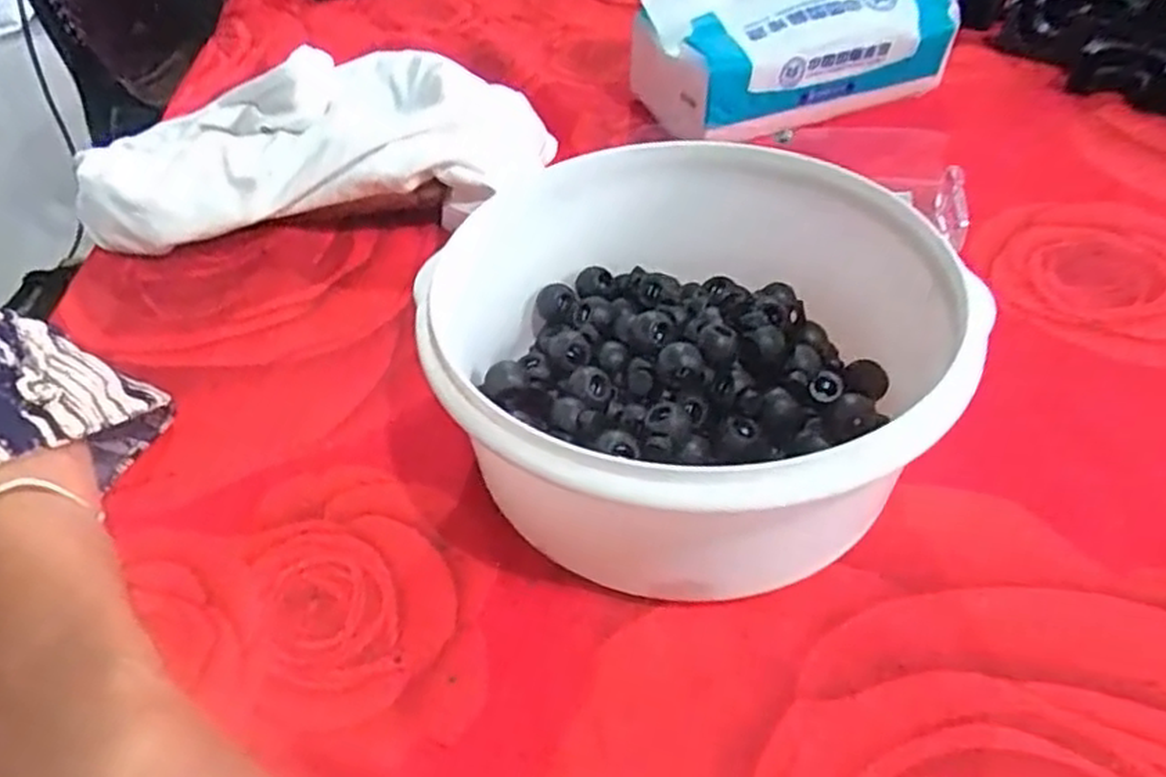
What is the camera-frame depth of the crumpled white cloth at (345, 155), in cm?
41.6
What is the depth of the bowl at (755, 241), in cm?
26.7
